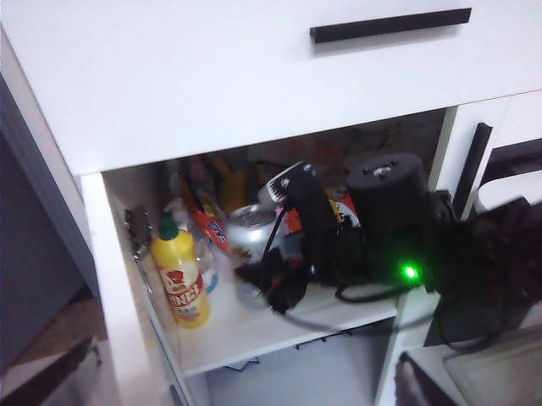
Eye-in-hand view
### What is the depth value of the can seen at [249, 224]? (in mm) Leave out the unit.
407

